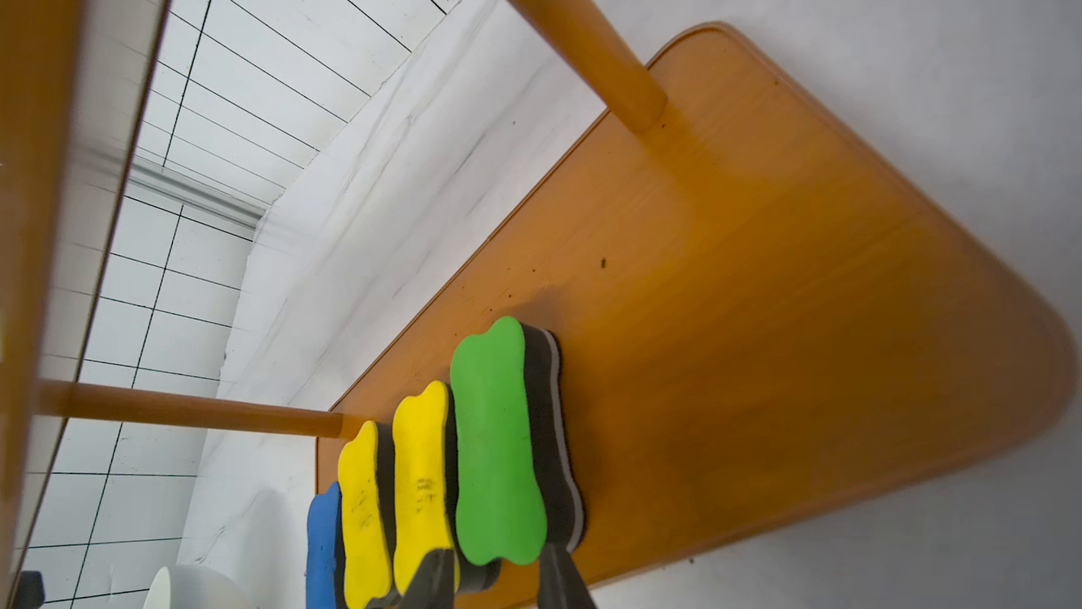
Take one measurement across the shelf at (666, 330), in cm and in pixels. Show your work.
Physical size ≈ 14.5 cm
Endpoints: (526, 200), (852, 501)
Size in the image = √((852 − 526)² + (501 − 200)²) = 444 px
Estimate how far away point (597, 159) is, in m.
0.163
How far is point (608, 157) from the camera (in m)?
0.159
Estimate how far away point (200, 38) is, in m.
0.403
